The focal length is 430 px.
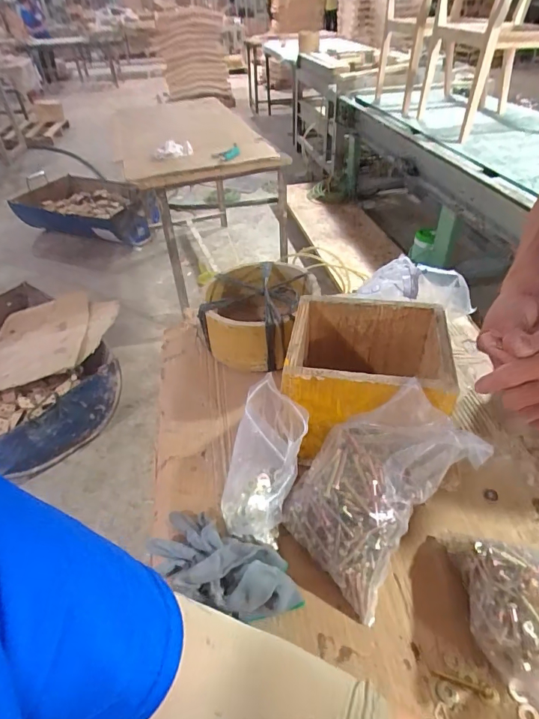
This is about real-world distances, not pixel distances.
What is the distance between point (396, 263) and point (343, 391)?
0.41 m

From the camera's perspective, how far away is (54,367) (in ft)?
5.90

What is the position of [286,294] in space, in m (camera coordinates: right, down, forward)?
(0.031, -0.120, 0.788)

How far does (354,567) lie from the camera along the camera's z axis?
0.47 m

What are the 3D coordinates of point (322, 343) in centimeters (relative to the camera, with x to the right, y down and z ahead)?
(8.6, -2.6, 69.6)

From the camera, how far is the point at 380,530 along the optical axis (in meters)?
0.47

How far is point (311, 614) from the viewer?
0.48 meters

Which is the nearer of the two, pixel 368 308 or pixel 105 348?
pixel 368 308

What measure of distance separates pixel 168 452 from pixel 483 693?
0.48 m

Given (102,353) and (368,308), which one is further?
(102,353)

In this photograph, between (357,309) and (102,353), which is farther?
(102,353)

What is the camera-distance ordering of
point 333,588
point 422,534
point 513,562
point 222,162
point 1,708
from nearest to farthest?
1. point 1,708
2. point 513,562
3. point 333,588
4. point 422,534
5. point 222,162

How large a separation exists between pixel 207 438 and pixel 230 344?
6.96 inches

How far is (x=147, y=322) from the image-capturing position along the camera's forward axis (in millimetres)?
2374

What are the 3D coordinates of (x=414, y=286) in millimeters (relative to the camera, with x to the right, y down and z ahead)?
(258, -130, 757)

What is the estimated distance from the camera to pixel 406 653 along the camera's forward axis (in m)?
0.45

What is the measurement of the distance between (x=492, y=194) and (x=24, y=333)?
89.75 inches

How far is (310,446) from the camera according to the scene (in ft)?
2.03

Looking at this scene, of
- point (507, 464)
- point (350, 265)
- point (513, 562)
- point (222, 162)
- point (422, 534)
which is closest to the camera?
point (513, 562)

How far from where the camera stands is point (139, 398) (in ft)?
6.36

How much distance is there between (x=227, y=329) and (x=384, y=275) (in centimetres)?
30.7

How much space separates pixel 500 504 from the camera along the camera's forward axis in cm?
57.7

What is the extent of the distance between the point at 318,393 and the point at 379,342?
0.19m
